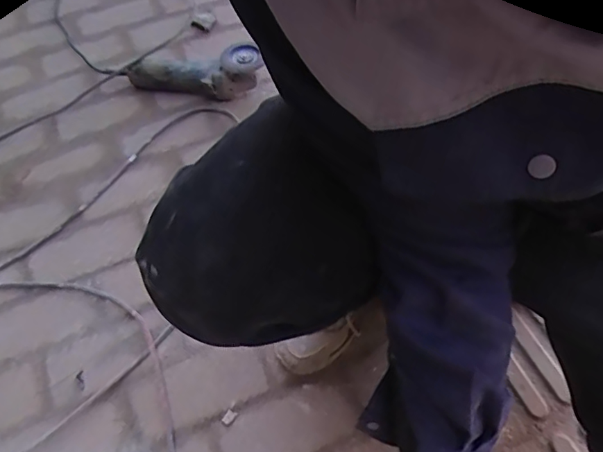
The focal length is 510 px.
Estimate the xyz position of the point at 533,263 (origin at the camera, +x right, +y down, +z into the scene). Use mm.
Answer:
(213, 34, 469)

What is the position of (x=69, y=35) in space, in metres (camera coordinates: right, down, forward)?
(-0.509, -0.418, 1.119)

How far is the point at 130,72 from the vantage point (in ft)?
3.340

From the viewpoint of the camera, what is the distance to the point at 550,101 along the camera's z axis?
25.7 centimetres

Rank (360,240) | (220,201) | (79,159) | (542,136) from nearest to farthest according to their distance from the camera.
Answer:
(542,136), (220,201), (360,240), (79,159)

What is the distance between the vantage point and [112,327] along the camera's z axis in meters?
0.786

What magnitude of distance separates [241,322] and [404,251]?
0.457 feet

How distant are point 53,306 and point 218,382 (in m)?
0.300

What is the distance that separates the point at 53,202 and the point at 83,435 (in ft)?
1.361

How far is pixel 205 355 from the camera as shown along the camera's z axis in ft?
2.530

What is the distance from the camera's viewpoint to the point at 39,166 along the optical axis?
0.934m

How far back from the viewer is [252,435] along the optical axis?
0.697m

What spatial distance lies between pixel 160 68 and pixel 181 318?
0.809 metres

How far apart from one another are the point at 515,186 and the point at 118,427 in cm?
64.2

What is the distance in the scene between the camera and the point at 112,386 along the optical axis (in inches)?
28.67

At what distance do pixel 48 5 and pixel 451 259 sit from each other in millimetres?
1116

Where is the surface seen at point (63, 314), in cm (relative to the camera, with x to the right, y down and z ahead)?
(-37.5, 13.9, 80.5)

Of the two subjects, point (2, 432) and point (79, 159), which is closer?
point (2, 432)

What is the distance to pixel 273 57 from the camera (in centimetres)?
34.0

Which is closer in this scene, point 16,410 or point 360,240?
point 360,240

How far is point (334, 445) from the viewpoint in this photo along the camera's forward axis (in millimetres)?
695

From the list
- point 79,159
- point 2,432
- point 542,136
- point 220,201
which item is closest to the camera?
point 542,136

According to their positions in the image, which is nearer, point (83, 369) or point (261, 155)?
point (261, 155)
